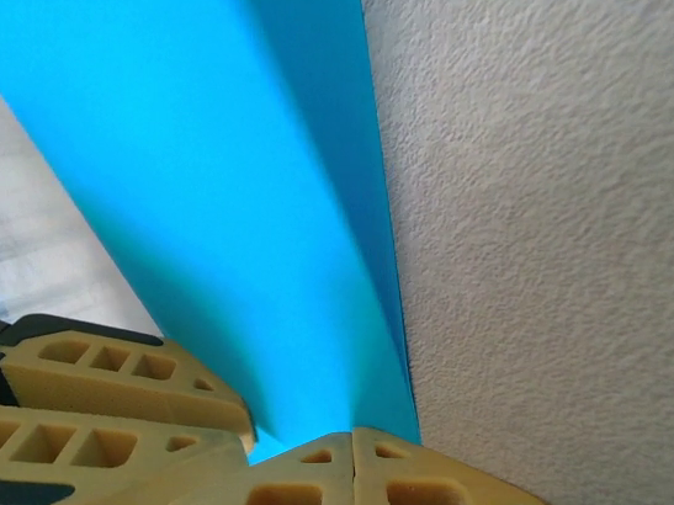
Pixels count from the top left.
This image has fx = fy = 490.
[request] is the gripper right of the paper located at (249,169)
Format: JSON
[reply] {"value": true}
